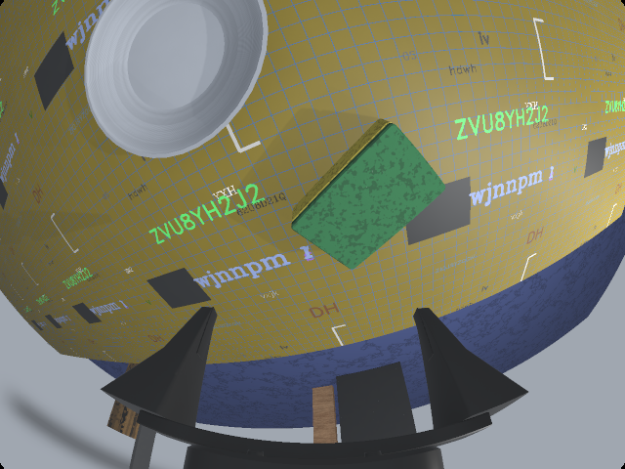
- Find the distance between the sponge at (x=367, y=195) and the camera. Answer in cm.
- 16.3 centimeters.
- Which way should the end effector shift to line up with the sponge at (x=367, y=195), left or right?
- Right.
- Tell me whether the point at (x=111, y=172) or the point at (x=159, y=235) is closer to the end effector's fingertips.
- The point at (x=159, y=235).
